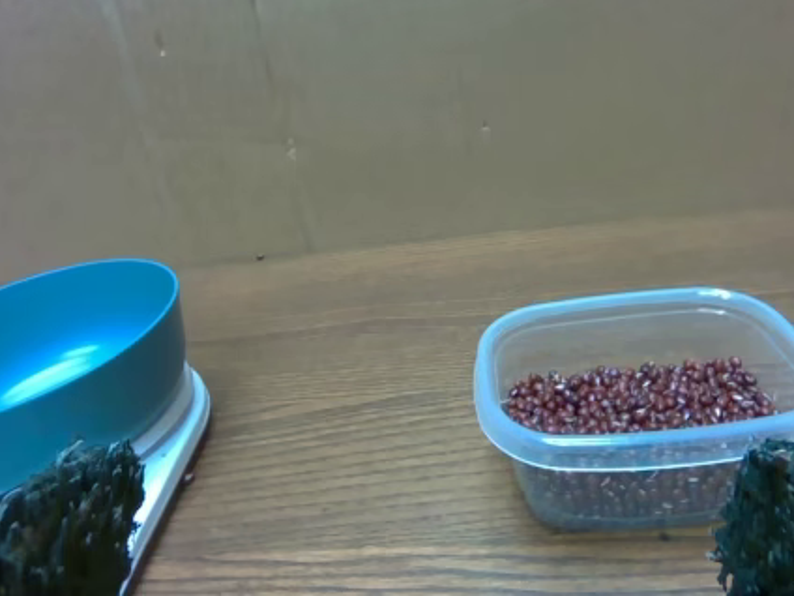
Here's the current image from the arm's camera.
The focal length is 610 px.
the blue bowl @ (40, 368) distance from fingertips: 41cm
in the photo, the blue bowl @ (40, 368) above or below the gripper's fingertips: above
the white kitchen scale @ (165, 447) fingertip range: 32cm
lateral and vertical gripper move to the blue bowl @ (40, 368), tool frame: left 27cm / down 17cm
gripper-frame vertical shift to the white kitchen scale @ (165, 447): down 18cm
